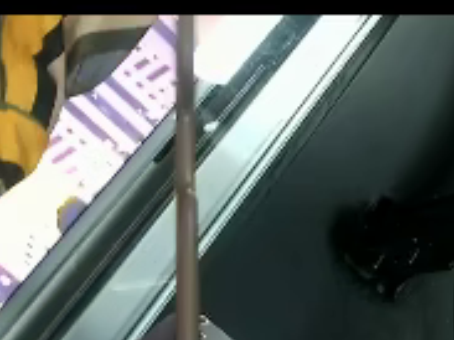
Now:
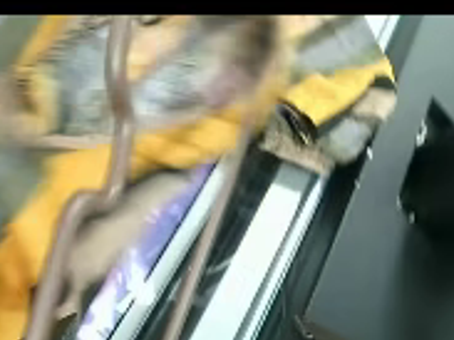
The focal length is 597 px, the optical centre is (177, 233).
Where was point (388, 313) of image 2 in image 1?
[424, 88]
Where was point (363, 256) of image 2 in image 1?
[404, 36]
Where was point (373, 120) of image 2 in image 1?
out of view
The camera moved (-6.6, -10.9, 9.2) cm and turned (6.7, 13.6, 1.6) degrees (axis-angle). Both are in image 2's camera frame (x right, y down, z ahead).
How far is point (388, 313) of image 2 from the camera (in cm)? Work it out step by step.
In image 1: (424, 88)
Lens distortion: small
Without the rotation = (424, 88) rotated by (-6.7, -13.6, -1.6) degrees = (264, 163)
Parallax in y = 163 − 313 = -150 px
Pixels from centre = 163 − 233 = -70 px
Depth = (focal length × move down − pixels from centre × move ahead) / parallax = (597 × (-10.9) − (-70) × 9.2) / (-150) = (-6507.3 − (-644)) / (-150) = -5863.3 / (-150) = 39.1 cm
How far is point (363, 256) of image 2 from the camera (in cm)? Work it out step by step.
In image 1: (404, 36)
Lens distortion: small
Without the rotation = (404, 36) rotated by (-6.7, -13.6, -1.6) degrees = (244, 116)
Parallax in y = 116 − 256 = -140 px
Pixels from centre = 116 − 233 = -117 px
Depth = (focal length × move down − pixels from centre × move ahead) / parallax = (597 × (-10.9) − (-117) × 9.2) / (-140) = (-6507.3 − (-1076.4)) / (-140) = -5430.9 / (-140) = 38.8 cm
